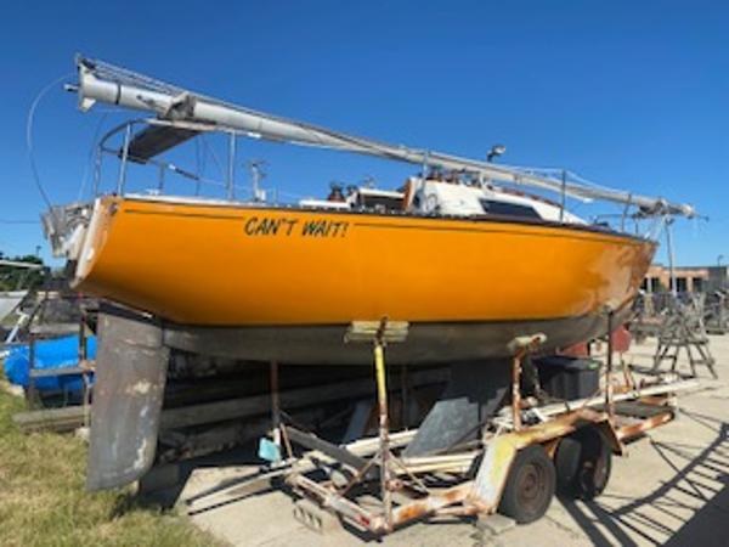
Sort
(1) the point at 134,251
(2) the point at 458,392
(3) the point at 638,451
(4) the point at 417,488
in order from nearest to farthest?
(1) the point at 134,251 → (4) the point at 417,488 → (2) the point at 458,392 → (3) the point at 638,451

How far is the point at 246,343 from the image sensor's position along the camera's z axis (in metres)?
3.72

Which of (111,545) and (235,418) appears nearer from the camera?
(111,545)

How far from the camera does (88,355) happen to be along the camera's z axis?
7.05m

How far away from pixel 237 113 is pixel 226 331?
158 cm

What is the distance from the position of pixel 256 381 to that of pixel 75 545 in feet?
6.95

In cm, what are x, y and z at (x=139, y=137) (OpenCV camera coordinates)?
(-153, -92, 402)

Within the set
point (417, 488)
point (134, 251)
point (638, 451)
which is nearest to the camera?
point (134, 251)

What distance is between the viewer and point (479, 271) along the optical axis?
391 centimetres

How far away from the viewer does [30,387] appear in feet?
20.9

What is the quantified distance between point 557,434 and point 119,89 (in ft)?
12.4

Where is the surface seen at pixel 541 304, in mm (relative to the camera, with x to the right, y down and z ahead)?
(1325, 232, 4438)

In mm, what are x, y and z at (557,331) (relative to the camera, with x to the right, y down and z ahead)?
(1592, 477, 4895)

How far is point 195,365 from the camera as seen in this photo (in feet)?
17.5

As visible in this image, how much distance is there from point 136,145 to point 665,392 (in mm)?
5366

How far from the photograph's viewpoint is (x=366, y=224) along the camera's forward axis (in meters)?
3.47

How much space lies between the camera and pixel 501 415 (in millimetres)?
4770

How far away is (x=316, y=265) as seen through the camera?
3412 mm

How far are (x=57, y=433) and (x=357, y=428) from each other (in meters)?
3.04

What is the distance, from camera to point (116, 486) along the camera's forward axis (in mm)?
3535

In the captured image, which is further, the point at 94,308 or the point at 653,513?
the point at 94,308

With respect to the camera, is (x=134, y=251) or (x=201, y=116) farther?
(x=201, y=116)

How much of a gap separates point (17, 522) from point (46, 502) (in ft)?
1.10
